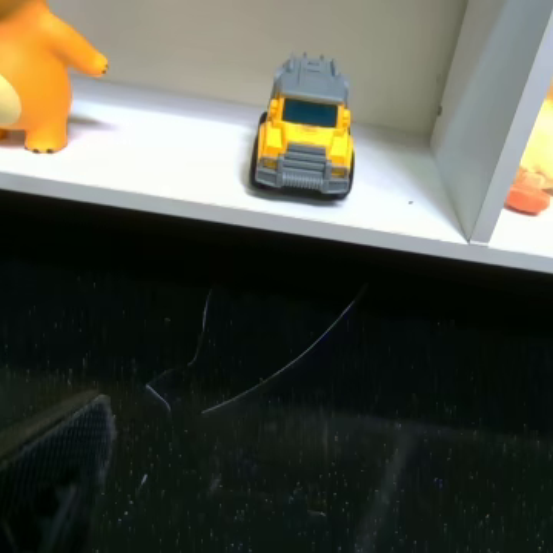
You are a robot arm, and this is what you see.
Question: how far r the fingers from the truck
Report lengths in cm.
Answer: 24.8

